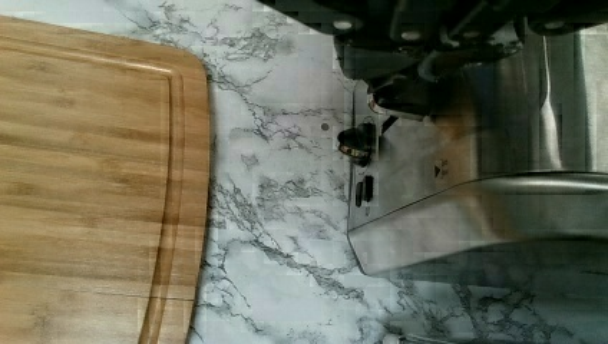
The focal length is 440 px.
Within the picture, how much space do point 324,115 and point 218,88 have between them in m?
0.08

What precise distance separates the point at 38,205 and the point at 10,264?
0.116ft

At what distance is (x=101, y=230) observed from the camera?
0.871 feet

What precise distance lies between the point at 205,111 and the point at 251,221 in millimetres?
82

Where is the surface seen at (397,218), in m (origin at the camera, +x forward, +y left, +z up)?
(0.222, -0.044, -0.026)

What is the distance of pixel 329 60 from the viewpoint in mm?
352

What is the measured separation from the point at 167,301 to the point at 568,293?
0.30 meters

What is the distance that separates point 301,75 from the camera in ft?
1.12

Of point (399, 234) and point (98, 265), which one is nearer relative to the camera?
point (399, 234)

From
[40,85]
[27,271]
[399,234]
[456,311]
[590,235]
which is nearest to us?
[590,235]

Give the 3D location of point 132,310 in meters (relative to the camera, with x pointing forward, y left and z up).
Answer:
(0.258, 0.103, -0.083)

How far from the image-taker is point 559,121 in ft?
0.53

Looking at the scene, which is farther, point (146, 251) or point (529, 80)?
point (146, 251)

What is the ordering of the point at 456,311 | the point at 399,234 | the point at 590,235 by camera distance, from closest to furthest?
the point at 590,235
the point at 399,234
the point at 456,311

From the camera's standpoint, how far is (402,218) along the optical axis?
0.22 m

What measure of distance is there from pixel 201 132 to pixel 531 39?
203 mm

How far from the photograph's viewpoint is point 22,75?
279 millimetres

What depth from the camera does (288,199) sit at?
1.034 feet

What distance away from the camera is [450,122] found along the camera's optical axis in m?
0.19

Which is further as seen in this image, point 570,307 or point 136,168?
point 570,307

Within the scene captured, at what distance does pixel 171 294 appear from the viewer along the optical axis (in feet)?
0.87

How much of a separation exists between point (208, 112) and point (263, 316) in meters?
0.14

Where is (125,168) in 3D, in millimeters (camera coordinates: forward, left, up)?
(278, 116, -1)
